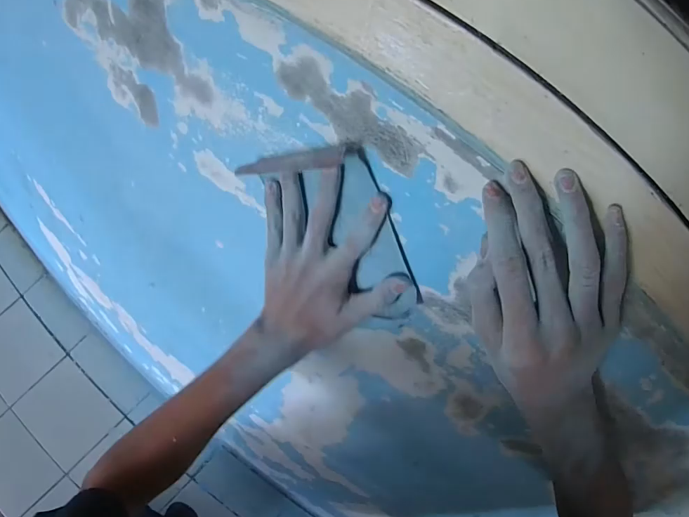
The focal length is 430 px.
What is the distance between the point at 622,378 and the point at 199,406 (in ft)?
1.074

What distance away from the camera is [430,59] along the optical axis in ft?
0.647

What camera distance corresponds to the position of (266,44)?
9.38 inches

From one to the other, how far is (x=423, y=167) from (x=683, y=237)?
0.507 ft

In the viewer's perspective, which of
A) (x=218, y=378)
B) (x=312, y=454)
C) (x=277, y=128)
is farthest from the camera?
(x=312, y=454)

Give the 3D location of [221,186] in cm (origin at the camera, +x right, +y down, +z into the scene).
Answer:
(-10.7, -6.2, 36.3)

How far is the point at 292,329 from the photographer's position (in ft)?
1.134

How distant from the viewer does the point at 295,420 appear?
26.08 inches

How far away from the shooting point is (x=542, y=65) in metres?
0.168

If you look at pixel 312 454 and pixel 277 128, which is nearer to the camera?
pixel 277 128

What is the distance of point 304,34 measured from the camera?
222 millimetres

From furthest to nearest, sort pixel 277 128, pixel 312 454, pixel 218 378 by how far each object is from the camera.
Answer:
1. pixel 312 454
2. pixel 218 378
3. pixel 277 128

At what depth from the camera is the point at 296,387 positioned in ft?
1.851

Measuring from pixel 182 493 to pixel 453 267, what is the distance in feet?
4.347

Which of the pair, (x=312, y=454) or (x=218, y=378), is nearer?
(x=218, y=378)

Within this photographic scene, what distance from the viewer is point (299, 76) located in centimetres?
24.3

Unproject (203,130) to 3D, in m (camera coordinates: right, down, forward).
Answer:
(-0.114, -0.104, 0.327)

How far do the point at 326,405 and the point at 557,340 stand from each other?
1.311 feet

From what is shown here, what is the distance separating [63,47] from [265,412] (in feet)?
2.133

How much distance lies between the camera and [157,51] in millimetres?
294

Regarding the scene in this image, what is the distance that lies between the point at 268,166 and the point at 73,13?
0.919ft

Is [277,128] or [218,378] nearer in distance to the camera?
[277,128]

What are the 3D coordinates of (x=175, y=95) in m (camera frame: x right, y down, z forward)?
(-0.138, -0.133, 0.318)
